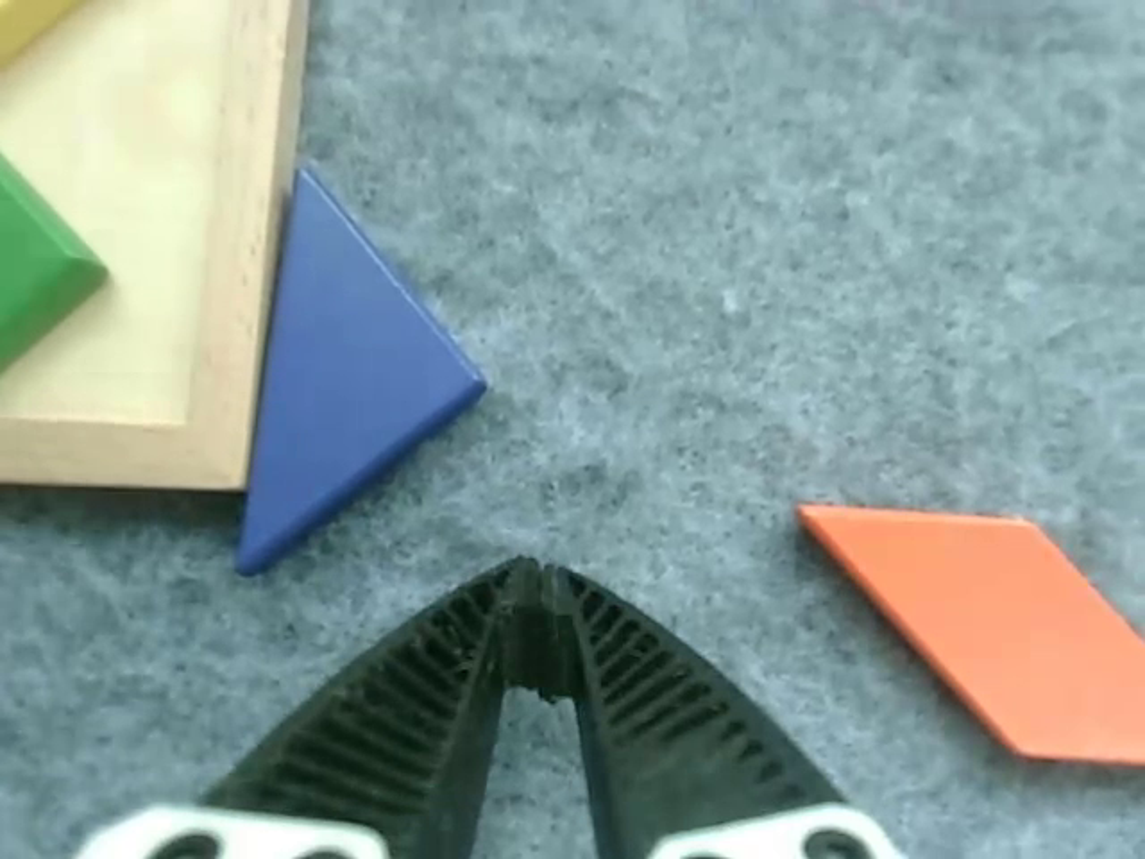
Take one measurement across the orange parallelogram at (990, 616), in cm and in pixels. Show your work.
True size ≈ 2.7 cm
Edges: (934, 670), (1060, 551)
Apparent size = √((1060 − 934)² + (670 − 551)²) = 173 px
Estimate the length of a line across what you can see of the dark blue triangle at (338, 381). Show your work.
True size ≈ 3.2 cm
Edges: (266, 371), (471, 402)
Apparent size = √((471 − 266)² + (402 − 371)²) = 207 px
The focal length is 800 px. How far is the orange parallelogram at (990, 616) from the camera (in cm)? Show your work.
Depth = focal length × true size / apparent size = 800 × 2.7 / 173 = 12.5 cm
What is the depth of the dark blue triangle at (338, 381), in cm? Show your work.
Depth = focal length × true size / apparent size = 800 × 3.2 / 207 = 12.4 cm
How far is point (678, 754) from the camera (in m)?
0.087
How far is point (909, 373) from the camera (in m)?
0.138
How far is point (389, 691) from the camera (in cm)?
9.6
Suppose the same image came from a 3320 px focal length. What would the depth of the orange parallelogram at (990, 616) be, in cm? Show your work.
Depth = focal length × true size / apparent size = 3320 × 2.7 / 173 = 51.8 cm
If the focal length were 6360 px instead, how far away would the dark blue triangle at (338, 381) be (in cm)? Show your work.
Depth = focal length × true size / apparent size = 6360 × 3.2 / 207 = 98.3 cm
